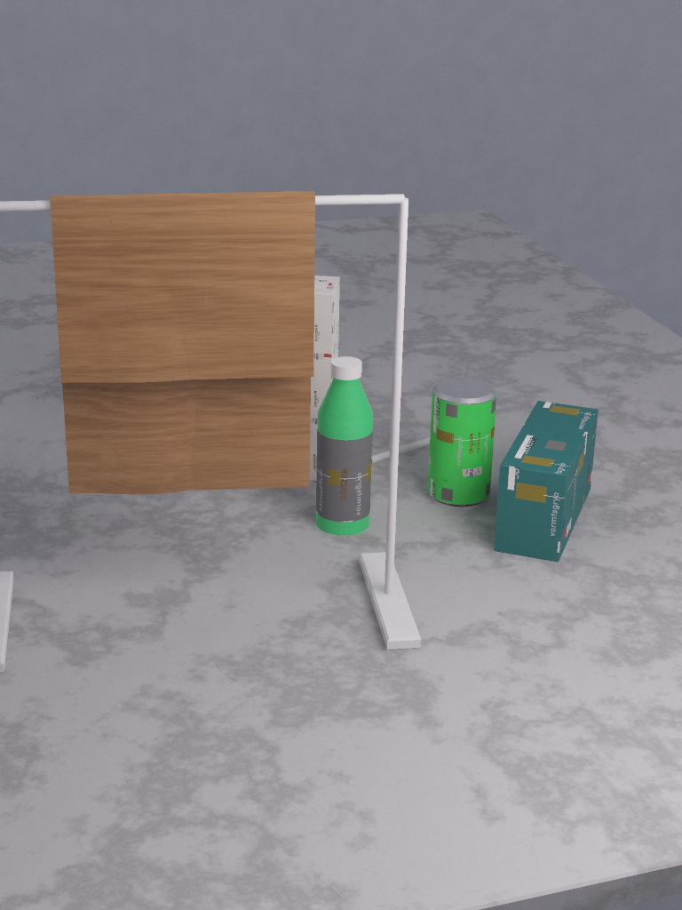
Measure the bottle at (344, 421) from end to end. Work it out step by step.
Actual size ≈ 18.1 cm
Edges: (343, 535), (346, 356)
Size in pixels = sqrt((346 - 343)^2 + (535 - 356)^2) = 179 px
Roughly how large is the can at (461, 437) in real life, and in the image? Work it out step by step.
Actual size ≈ 13.3 cm
Edges: (457, 506), (465, 377)
Size in pixels = sqrt((465 - 457)^2 + (506 - 377)^2) = 129 px
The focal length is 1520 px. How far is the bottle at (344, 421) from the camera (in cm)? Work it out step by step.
Distance from the camera = focal length * actual size / size in pixels = 1520 * 18.1 / 179 = 153.7 cm
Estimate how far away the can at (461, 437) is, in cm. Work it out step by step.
Distance from the camera = focal length * actual size / size in pixels = 1520 * 13.3 / 129 = 156.7 cm
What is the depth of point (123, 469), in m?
1.317
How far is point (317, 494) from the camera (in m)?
1.525
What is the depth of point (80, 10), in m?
3.734
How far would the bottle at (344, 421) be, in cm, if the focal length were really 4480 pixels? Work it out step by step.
Distance from the camera = focal length * actual size / size in pixels = 4480 * 18.1 / 179 = 453.0 cm
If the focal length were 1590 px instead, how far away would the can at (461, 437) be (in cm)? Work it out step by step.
Distance from the camera = focal length * actual size / size in pixels = 1590 * 13.3 / 129 = 163.9 cm
